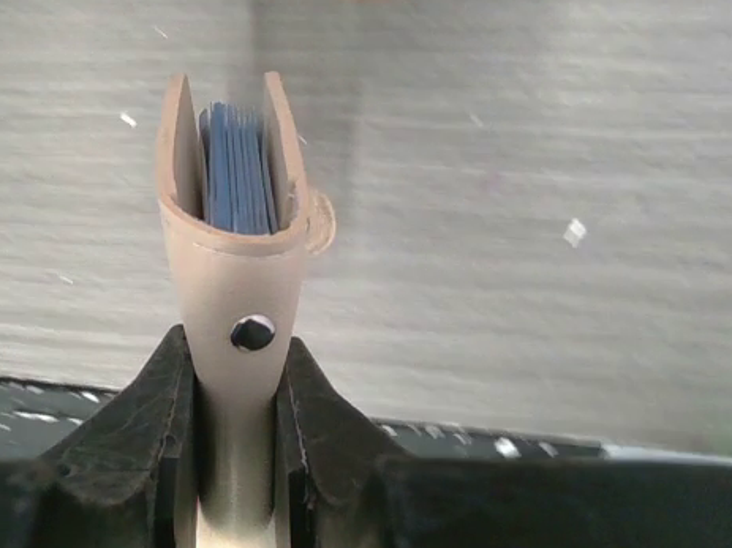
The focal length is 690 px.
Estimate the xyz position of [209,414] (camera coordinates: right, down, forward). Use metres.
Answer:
(-0.026, 0.024, 0.112)

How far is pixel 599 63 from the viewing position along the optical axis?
21.9 cm

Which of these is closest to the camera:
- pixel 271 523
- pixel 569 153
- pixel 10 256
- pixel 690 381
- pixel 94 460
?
pixel 94 460

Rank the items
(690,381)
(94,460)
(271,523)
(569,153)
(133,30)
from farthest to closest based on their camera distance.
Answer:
(690,381)
(569,153)
(133,30)
(271,523)
(94,460)

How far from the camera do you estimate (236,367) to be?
4.12 inches

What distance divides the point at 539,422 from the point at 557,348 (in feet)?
0.127

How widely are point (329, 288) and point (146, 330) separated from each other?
0.268ft

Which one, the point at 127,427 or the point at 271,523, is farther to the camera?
the point at 271,523

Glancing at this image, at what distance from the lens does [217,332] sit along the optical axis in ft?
0.332

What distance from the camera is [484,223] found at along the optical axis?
0.815 ft

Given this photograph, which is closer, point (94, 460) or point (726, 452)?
point (94, 460)

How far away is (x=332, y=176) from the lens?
24.0 cm

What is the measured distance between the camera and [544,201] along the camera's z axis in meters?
0.243

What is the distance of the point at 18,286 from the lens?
0.884 ft

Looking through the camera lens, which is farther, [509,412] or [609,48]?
[509,412]

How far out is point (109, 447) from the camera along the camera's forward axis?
0.080m

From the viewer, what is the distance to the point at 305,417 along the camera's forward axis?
95 mm

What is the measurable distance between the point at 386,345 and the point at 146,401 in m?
0.185

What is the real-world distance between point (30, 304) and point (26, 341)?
23 millimetres

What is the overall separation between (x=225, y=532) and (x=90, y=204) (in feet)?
0.538

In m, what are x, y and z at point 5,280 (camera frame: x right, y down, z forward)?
(-0.152, 0.003, 0.268)

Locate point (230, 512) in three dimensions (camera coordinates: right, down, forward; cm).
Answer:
(-2.5, 4.4, 12.3)

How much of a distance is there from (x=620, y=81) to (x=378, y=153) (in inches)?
2.99
